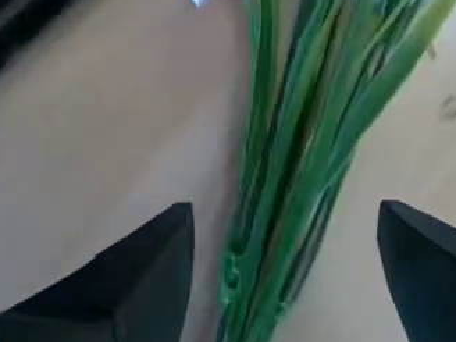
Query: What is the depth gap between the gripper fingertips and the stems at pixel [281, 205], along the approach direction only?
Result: around 2.5 cm
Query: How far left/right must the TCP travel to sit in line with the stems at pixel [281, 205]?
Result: right 0.3 cm
